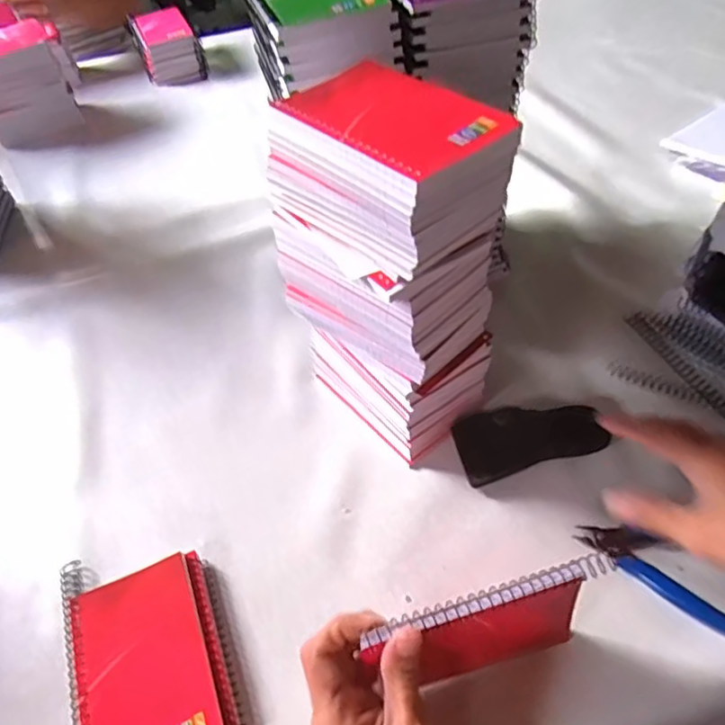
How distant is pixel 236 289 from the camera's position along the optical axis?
24.97 inches

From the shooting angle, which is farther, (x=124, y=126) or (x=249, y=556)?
(x=124, y=126)

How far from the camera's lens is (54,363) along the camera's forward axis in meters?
0.599

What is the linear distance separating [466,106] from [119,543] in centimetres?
39.8

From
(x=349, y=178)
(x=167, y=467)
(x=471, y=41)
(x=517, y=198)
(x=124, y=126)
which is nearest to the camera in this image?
(x=349, y=178)

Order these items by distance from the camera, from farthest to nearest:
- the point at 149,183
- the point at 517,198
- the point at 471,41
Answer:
the point at 149,183, the point at 517,198, the point at 471,41

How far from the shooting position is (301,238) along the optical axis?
0.398 m

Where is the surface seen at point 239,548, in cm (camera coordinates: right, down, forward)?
(-9.3, 14.1, 44.5)

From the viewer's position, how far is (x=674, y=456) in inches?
14.11

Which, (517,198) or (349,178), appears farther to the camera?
(517,198)

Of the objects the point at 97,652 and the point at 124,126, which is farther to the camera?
the point at 124,126

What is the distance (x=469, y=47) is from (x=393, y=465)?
1.060ft

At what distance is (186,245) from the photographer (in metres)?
0.698

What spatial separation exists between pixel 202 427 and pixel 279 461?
0.274 feet

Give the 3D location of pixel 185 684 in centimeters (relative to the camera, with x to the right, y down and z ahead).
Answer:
(-11.1, 20.3, 36.8)

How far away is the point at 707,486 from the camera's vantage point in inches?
13.36

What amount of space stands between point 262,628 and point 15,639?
0.174m

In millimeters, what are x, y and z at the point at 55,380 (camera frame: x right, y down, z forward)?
(-308, 18, 585)

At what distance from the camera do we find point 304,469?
1.594 ft

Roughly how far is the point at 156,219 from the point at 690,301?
1.994 feet

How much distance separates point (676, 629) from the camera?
0.377m

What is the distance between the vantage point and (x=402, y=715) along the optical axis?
29.7 centimetres

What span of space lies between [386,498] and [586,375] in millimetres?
207
